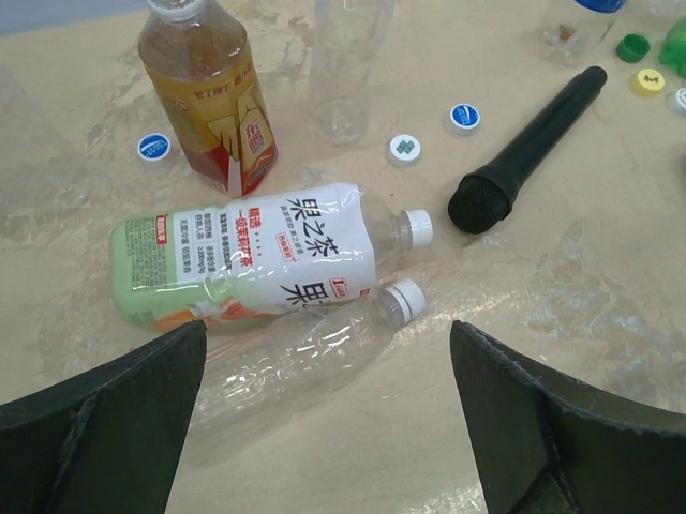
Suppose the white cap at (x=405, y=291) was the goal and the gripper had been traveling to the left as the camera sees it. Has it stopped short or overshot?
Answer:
overshot
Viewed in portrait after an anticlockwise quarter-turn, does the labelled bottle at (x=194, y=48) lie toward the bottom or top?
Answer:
bottom
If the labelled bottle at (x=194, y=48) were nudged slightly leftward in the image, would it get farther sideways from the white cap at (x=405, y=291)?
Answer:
yes
